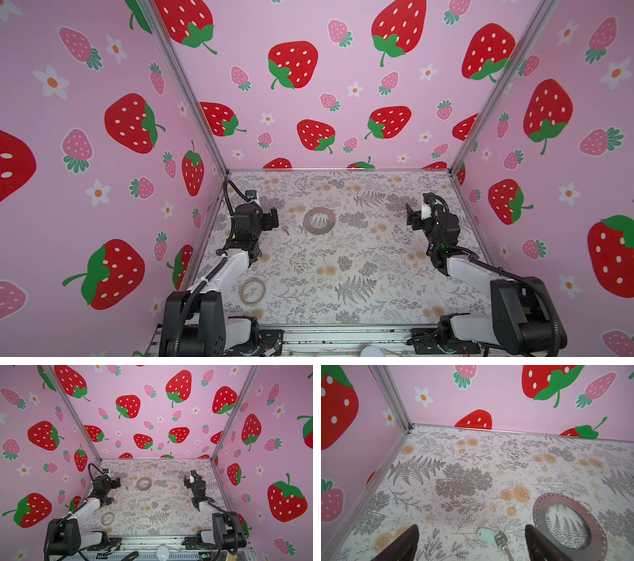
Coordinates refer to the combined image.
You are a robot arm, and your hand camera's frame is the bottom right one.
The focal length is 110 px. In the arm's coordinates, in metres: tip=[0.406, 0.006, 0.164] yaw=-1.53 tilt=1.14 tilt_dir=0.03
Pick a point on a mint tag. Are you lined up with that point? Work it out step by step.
Mint tag: pixel (484, 534)
Going straight down, the gripper lands at: (469, 548)
Error right in the image ≈ 0.030 m
Error up in the image ≈ 0.022 m
Image right, in the arm's axes = (cos(yaw), sin(yaw)) = (cos(-1.53), sin(-1.53)) = (0.041, -0.999)
Image up, in the arm's axes = (-sin(yaw), cos(yaw)) = (0.999, 0.041)
Move = error right × image right + error up × image up = 0.030 × (0.041, -0.999) + 0.022 × (0.999, 0.041) = (0.023, -0.029) m
Target = tip + move = (0.406, 0.006) + (0.023, -0.029) = (0.429, -0.023) m
Length of the move = √(0.023² + (-0.029)²) = 0.037 m
Lined up (within 0.02 m)? 0.037 ≥ 0.02, so no
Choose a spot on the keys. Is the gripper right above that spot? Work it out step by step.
Keys: pixel (501, 541)
Going straight down, the gripper lands at: (469, 548)
Error right in the image ≈ 0.063 m
Error up in the image ≈ 0.009 m
Image right, in the arm's axes = (cos(yaw), sin(yaw)) = (cos(-1.53), sin(-1.53)) = (0.041, -0.999)
Image up, in the arm's axes = (-sin(yaw), cos(yaw)) = (0.999, 0.041)
Move = error right × image right + error up × image up = 0.063 × (0.041, -0.999) + 0.009 × (0.999, 0.041) = (0.012, -0.063) m
Target = tip + move = (0.406, 0.006) + (0.012, -0.063) = (0.418, -0.057) m
Length of the move = √(0.012² + (-0.063)²) = 0.064 m
Lined up (within 0.02 m)? 0.064 ≥ 0.02, so no
